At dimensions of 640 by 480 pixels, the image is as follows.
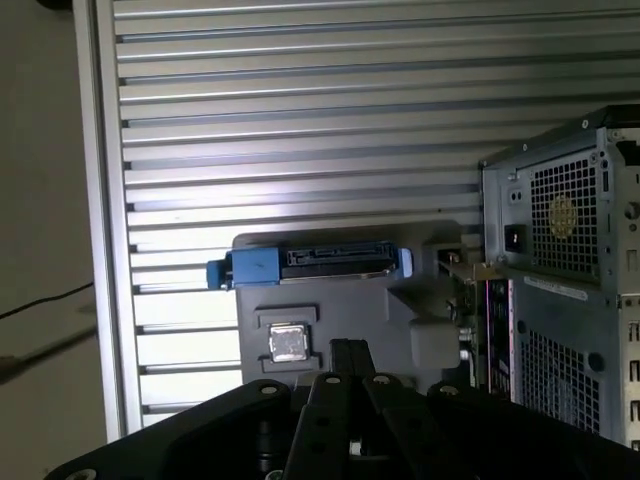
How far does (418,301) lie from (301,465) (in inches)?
12.45

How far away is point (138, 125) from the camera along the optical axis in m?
0.37

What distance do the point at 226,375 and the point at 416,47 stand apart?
14.30 inches

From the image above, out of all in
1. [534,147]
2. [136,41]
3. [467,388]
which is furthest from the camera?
[136,41]

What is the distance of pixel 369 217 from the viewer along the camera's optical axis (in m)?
0.38

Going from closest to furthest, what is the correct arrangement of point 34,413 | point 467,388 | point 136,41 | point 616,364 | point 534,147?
point 467,388 → point 616,364 → point 534,147 → point 136,41 → point 34,413

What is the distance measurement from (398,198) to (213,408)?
1.009 feet

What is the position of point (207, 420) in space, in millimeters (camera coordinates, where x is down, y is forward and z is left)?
(42, 94, 27)

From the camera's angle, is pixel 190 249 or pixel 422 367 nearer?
pixel 422 367

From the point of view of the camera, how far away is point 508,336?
13.00 inches

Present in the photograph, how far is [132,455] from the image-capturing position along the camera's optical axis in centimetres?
8.0

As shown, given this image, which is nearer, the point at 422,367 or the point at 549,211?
the point at 422,367

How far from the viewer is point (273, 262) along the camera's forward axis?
220 mm

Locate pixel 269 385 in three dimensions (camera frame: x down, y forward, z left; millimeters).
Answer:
(41, 114, 15)

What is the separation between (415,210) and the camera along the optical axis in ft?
1.24

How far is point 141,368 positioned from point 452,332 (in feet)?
0.99

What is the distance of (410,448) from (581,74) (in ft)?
1.40

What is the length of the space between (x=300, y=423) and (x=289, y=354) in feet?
0.92

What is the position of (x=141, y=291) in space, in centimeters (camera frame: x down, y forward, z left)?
(4.5, 38.1, 17.4)

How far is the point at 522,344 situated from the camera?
31.4 cm

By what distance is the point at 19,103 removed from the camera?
114.9 centimetres

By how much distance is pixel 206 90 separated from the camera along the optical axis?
1.222 feet

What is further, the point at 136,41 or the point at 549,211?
the point at 136,41
